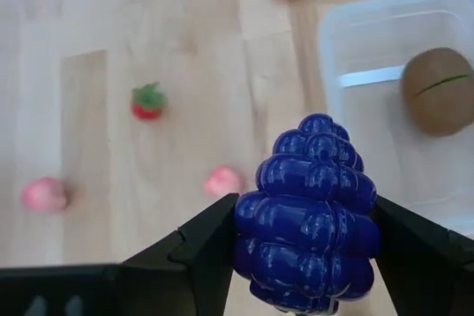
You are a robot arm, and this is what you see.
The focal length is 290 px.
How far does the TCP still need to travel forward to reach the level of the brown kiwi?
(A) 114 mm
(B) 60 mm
(A) 114 mm

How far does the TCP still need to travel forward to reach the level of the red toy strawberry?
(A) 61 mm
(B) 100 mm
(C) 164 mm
(C) 164 mm

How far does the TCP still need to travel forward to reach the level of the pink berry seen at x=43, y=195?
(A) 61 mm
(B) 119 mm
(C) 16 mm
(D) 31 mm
(B) 119 mm

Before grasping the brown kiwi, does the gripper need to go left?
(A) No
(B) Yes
(A) No

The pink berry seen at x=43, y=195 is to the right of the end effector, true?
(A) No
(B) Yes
(A) No

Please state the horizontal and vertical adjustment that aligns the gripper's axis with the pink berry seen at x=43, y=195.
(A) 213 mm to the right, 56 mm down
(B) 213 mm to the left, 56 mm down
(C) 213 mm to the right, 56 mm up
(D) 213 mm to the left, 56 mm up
(B) 213 mm to the left, 56 mm down

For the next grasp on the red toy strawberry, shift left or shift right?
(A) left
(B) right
(A) left

